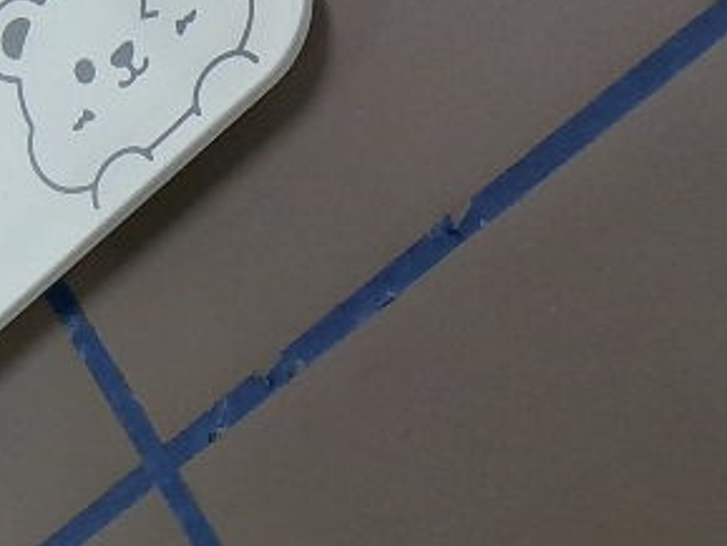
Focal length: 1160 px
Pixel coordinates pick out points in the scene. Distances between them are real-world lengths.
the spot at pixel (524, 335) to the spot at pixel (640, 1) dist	10.3 centimetres
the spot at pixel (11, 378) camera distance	42.1 centimetres
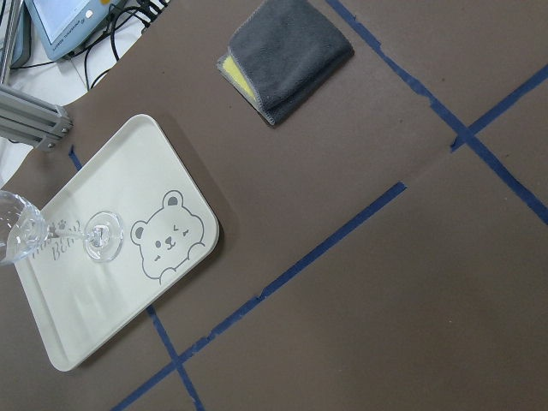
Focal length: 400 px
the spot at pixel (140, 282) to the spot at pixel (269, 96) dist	27.8 centimetres
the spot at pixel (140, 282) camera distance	49.6 centimetres
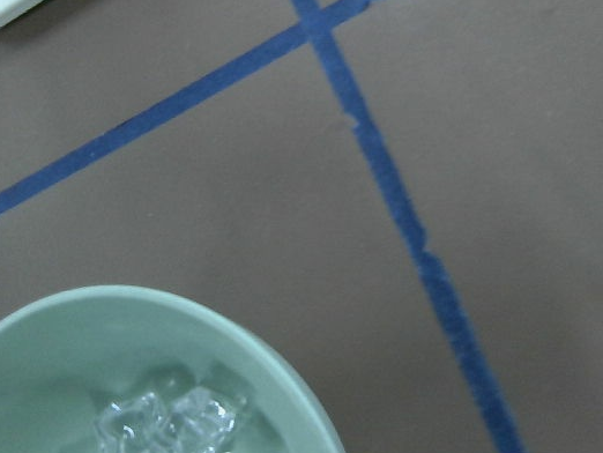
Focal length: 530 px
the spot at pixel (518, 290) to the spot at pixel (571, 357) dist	2.9 centimetres
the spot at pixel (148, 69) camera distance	24.1 centimetres
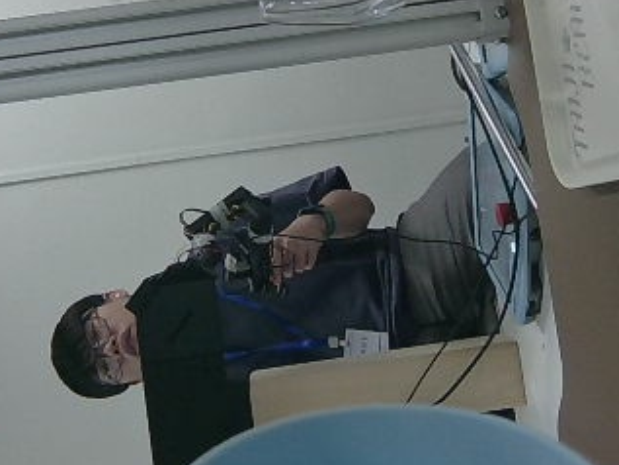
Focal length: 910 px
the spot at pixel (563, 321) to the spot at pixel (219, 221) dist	79.2 centimetres
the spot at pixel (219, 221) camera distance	142.3 centimetres
